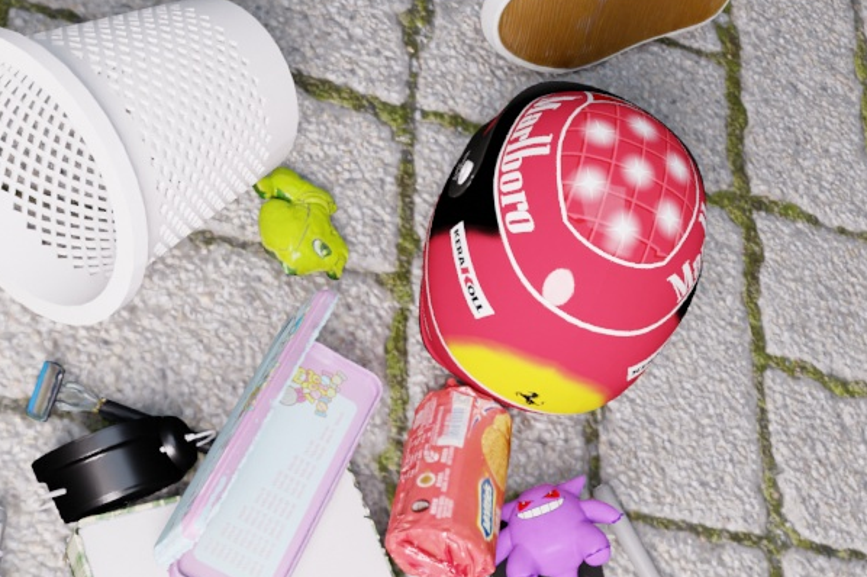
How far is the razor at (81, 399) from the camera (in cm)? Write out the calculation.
Edge pixels: (36, 378), (207, 452)
Physical size across the view ≈ 12.9 cm
Apparent size = √((207 - 36)² + (452 - 378)²) = 186 px
Focal length ≈ 1330 px
Distance from the camera = focal length × physical size / apparent size = 1330 × 12.9 / 186 = 92.2 cm
